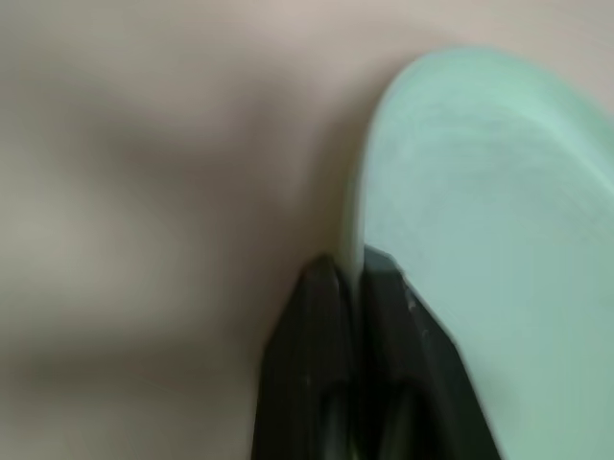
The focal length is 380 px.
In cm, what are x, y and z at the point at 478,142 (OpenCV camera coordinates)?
(6.8, -3.4, 14.6)

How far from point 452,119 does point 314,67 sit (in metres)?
0.053

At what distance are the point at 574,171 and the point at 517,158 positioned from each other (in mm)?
34

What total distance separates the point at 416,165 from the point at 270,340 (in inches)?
3.31

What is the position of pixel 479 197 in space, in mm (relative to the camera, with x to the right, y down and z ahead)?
(67, -12, 143)

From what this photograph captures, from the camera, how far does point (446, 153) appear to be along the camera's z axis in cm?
13.6

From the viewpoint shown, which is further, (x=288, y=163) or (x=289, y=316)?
(x=288, y=163)

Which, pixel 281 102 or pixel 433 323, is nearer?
pixel 433 323

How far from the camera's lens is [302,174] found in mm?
109

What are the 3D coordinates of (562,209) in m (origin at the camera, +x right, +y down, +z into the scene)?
(0.117, -0.009, 0.169)

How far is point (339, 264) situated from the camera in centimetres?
8.3

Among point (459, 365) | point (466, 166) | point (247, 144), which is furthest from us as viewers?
point (466, 166)

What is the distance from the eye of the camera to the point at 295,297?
0.230ft

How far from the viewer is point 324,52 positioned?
0.393 ft

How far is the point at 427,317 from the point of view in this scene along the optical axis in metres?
0.068

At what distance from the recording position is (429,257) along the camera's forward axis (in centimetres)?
11.9

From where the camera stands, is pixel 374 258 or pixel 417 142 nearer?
pixel 374 258

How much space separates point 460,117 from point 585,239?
0.299ft

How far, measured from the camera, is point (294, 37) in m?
0.117

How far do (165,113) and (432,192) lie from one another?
0.087 meters

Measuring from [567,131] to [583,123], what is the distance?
1.0 cm

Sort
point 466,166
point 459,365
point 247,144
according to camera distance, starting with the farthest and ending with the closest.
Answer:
point 466,166
point 247,144
point 459,365

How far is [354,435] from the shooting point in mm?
68
